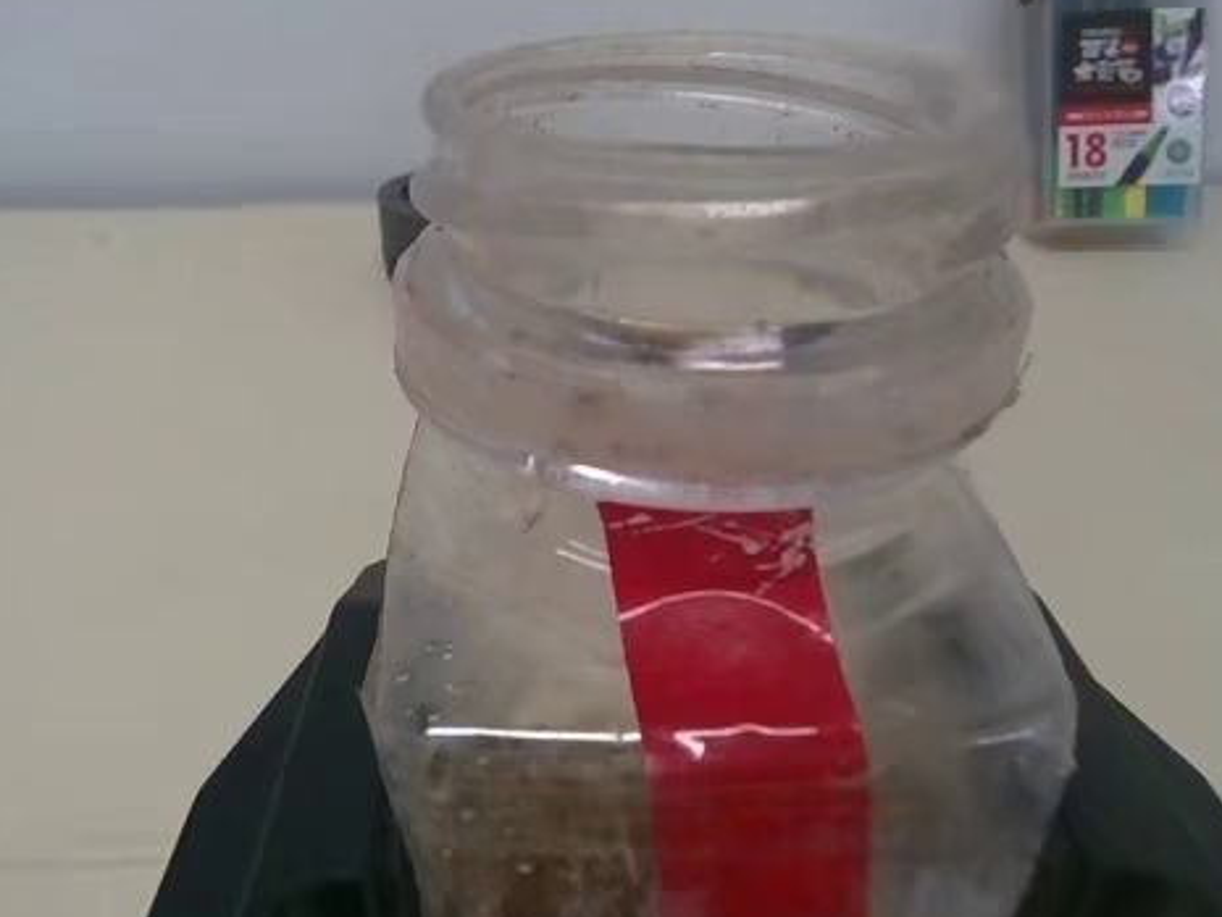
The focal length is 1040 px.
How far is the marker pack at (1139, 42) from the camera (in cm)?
44.3
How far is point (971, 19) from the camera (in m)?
0.487
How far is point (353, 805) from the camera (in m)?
0.062
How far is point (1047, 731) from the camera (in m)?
0.063
